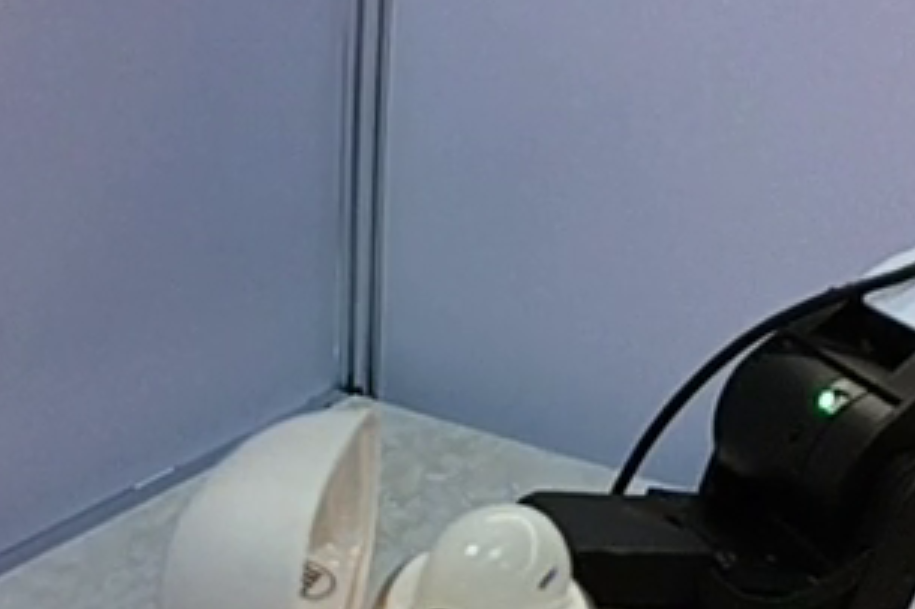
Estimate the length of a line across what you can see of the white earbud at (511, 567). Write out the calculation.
True span: about 1.3 cm
Edges: (424, 567), (568, 567)
Apparent span = 568 - 424 = 144 px
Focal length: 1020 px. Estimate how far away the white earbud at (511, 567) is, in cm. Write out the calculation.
Depth = focal length * true span / apparent span = 1020 * 1.3 / 144 = 9.2 cm
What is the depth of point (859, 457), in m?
0.271
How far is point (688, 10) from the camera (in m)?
0.779
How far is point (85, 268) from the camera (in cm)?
71.1
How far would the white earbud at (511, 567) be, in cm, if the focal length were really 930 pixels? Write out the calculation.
Depth = focal length * true span / apparent span = 930 * 1.3 / 144 = 8.4 cm
